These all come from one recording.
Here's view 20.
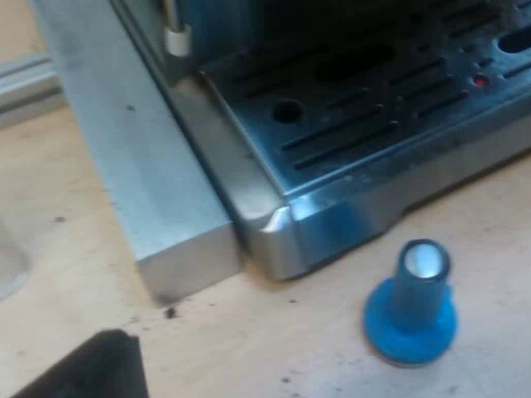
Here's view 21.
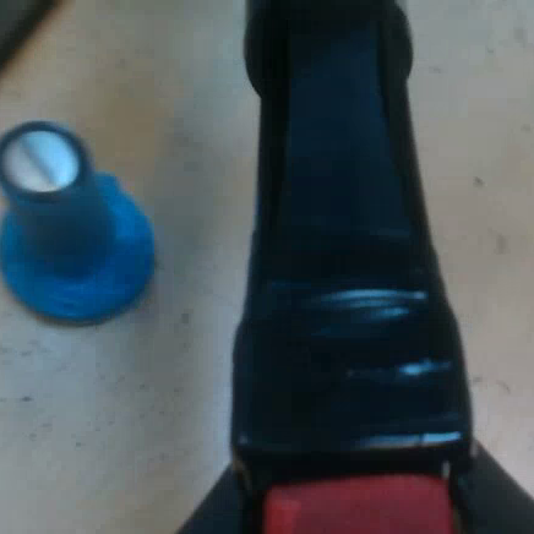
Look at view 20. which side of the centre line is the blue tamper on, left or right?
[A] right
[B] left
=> A
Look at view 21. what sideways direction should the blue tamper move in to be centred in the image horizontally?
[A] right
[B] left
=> A
